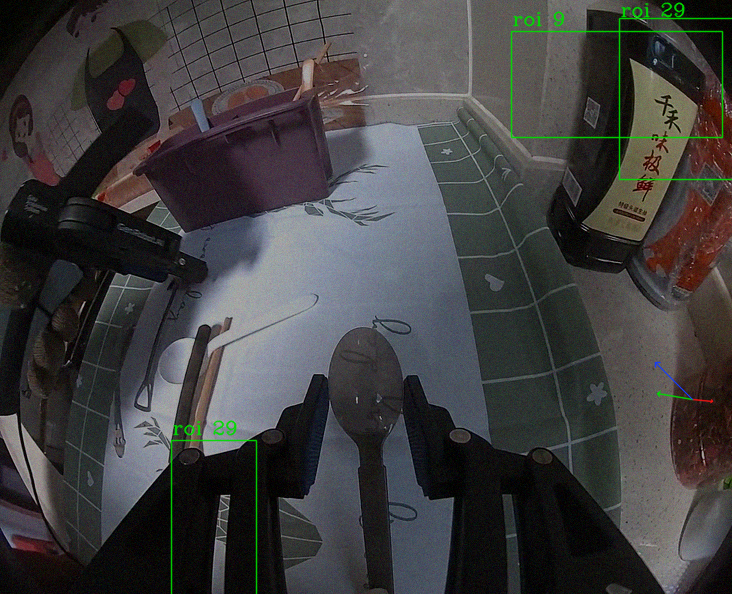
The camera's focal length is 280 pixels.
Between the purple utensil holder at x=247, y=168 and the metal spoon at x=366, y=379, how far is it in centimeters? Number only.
21.7
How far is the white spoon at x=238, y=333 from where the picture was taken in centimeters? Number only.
19.0
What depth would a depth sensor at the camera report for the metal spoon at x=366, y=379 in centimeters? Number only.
12.0
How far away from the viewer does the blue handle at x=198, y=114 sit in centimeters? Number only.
21.6
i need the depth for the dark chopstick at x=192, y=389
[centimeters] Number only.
16.7
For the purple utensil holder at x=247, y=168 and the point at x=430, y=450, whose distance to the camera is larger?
purple utensil holder at x=247, y=168
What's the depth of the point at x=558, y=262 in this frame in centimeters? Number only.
15.6
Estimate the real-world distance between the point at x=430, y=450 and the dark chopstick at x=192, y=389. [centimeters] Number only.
16.9
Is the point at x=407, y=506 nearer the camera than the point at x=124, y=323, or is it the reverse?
point at x=407, y=506
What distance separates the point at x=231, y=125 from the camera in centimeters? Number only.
17.1
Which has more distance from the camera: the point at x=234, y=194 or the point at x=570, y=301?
point at x=234, y=194
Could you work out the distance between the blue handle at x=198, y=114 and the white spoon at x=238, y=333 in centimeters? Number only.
25.5
